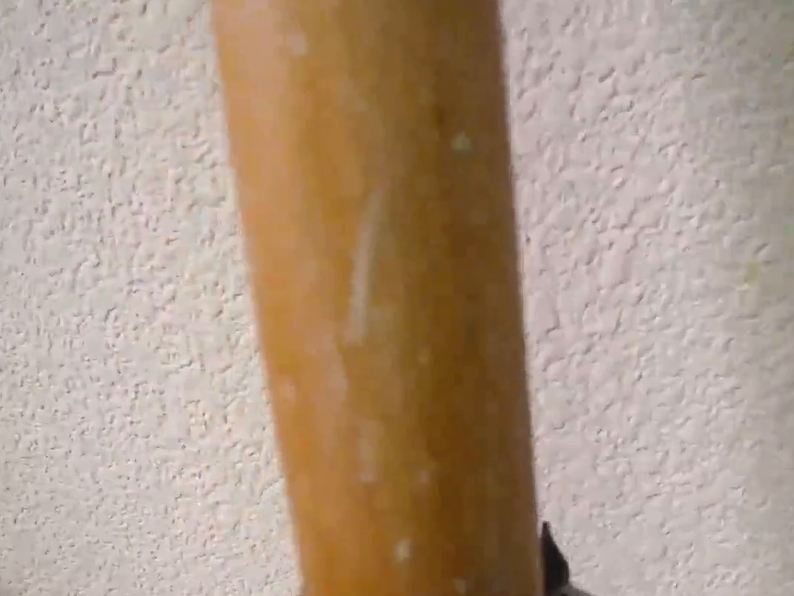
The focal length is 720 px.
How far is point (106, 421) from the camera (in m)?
0.232
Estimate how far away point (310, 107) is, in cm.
6.4
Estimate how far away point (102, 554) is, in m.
0.267
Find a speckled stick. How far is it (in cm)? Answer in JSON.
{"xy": [375, 192], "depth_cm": 6.7}
